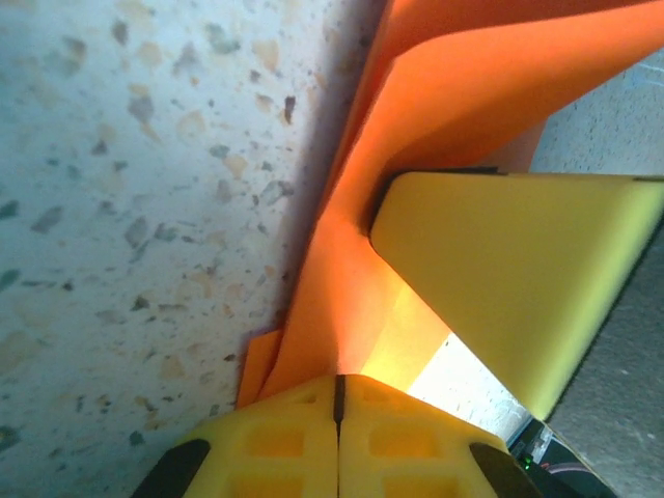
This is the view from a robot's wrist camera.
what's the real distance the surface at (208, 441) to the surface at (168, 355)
Approx. 1.6 centimetres

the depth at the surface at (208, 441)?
Approx. 6.2 centimetres

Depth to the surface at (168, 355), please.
Approx. 5.8 centimetres

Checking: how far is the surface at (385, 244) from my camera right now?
Approx. 7.1 centimetres

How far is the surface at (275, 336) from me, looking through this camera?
Approx. 7.3 centimetres

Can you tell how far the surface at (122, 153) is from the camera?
Approx. 4.3 centimetres

